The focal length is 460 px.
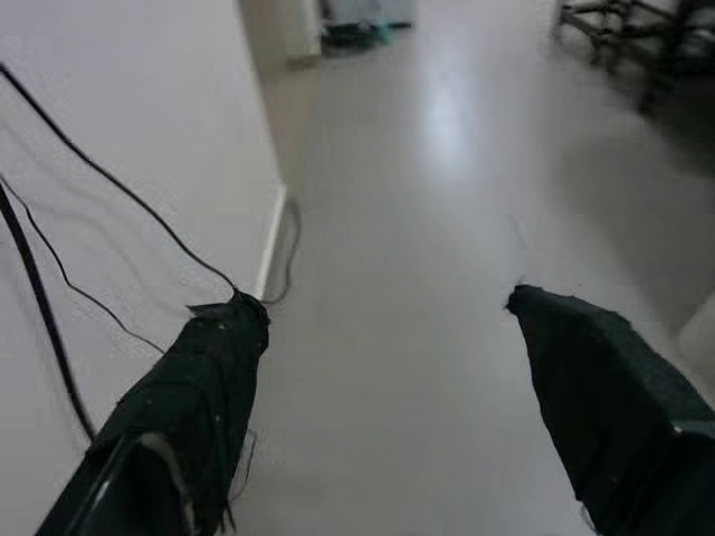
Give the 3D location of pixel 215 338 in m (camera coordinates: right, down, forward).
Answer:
(-0.026, 0.013, 0.081)

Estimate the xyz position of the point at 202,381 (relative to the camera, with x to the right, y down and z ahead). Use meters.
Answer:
(-0.024, 0.017, 0.070)

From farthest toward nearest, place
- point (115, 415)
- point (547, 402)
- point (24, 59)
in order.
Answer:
1. point (24, 59)
2. point (547, 402)
3. point (115, 415)

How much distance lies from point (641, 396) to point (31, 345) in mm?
421

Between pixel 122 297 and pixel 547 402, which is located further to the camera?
pixel 122 297

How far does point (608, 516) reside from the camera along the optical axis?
0.07 metres

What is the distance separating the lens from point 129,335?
51.8cm

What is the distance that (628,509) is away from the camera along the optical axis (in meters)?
0.07

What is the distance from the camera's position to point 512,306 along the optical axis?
0.373 ft

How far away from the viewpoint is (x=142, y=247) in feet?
1.86

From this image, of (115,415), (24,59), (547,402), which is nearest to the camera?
(115,415)

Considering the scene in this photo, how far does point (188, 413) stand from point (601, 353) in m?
0.07

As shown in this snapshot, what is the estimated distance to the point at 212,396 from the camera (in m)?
0.07

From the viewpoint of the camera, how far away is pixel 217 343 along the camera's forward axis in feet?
0.26

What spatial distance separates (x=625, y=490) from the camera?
0.07 m

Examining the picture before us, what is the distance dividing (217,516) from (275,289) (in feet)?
3.67

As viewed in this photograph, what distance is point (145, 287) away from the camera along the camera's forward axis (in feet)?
1.86

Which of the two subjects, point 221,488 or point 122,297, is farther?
point 122,297

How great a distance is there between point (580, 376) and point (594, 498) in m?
0.02

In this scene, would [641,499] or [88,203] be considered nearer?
[641,499]

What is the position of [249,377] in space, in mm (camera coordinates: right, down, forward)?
(-23, 23, 93)

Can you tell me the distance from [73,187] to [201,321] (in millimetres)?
434
